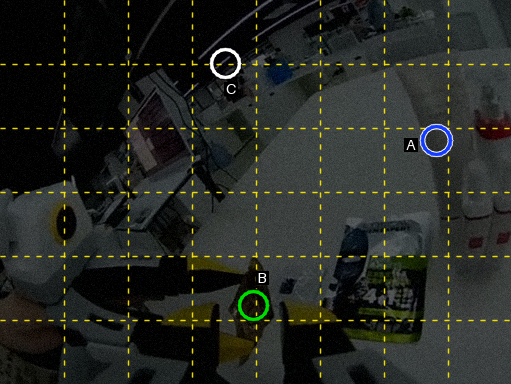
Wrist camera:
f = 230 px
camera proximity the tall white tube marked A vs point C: The tall white tube marked A
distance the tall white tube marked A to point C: 20 feet
